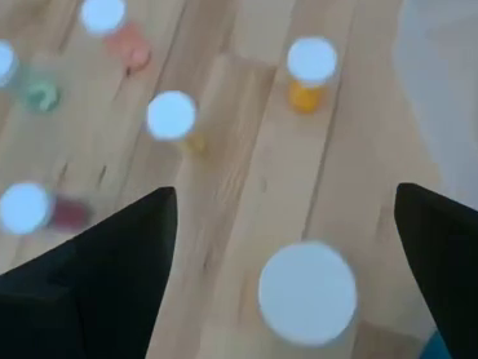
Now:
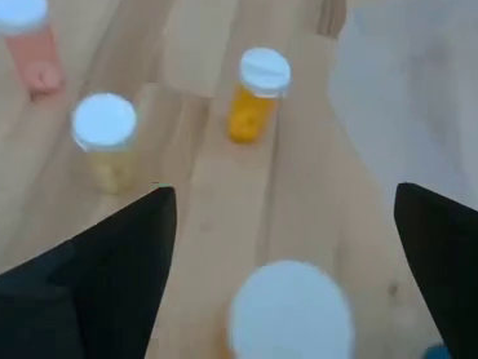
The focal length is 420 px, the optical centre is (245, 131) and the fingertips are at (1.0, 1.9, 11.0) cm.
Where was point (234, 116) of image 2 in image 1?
[293, 90]
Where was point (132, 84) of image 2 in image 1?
[206, 56]
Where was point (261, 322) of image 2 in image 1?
[280, 293]
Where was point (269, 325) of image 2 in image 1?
[286, 296]
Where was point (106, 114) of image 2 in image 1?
[170, 111]
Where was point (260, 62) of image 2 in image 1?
[306, 56]
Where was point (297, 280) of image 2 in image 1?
[312, 263]
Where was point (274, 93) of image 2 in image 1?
[320, 83]
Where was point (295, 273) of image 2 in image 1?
[311, 256]
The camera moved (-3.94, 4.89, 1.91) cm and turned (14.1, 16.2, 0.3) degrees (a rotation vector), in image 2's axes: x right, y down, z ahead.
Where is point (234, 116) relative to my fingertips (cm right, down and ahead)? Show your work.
Same point in image 1: (293, 90)
Lens distortion: small
Without the rotation = (293, 90) rotated by (-14.1, -16.2, -0.3) degrees = (173, 195)
Disparity in y = 195 - 116 = 79 px
Pixels from centre = 195 - 131 = 64 px
Depth = (focal length * move down - pixels from centre * move ahead) / disparity = (420 * 4.89 - 64 * 1.91) / 79 = (2053.8 - 122.24) / 79 = 1931.56 / 79 = 24.5 cm
Right of the camera = (x - centre x) * depth / focal length = (234 - 245) * 24.5 / 420 = -0.6 cm
Down from the camera = (y - centre y) * depth / focal length = (116 - 131) * 24.5 / 420 = -0.9 cm
Offset = (right, down, depth) - fingertips = (-0.6, -0.9, 24.5) - (1.0, 1.9, 11.0) = (-1.6, -2.8, 13.5) cm
Between the fingers? no
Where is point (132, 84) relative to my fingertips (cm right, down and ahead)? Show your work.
Same point in image 1: (206, 56)
Lens distortion: small
Without the rotation = (206, 56) rotated by (-14.1, -16.2, -0.3) degrees = (80, 160)
Disparity in y = 160 - 84 = 76 px
Pixels from centre = 160 - 131 = 29 px
Depth = (focal length * move down - pixels from centre * move ahead) / disparity = (420 * 4.89 - 29 * 1.91) / 76 = (2053.8 - 55.39) / 76 = 1998.41 / 76 = 26.3 cm
Right of the camera = (x - centre x) * depth / focal length = (132 - 245) * 26.3 / 420 = -7.1 cm
Down from the camera = (y - centre y) * depth / focal length = (84 - 131) * 26.3 / 420 = -2.9 cm
Offset = (right, down, depth) - fingertips = (-7.1, -2.9, 26.3) - (1.0, 1.9, 11.0) = (-8.1, -4.8, 15.3) cm
Between the fingers? no
